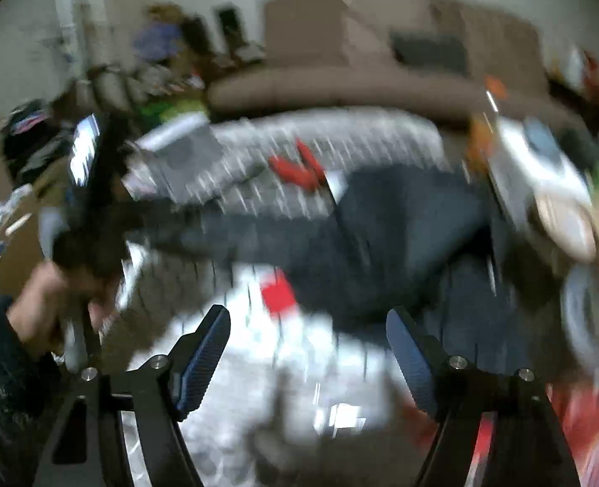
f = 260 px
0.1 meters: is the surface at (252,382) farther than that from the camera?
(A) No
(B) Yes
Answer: B
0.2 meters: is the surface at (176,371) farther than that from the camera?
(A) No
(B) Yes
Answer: A
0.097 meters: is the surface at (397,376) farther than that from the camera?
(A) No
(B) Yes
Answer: B
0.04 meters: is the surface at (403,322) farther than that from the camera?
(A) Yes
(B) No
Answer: A
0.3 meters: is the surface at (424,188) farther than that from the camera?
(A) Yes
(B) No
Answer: B
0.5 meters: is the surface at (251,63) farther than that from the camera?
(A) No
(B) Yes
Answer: B
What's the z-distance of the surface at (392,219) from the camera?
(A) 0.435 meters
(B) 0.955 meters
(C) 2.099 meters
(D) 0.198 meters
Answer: D
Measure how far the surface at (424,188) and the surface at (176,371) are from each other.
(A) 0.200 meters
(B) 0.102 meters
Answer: A
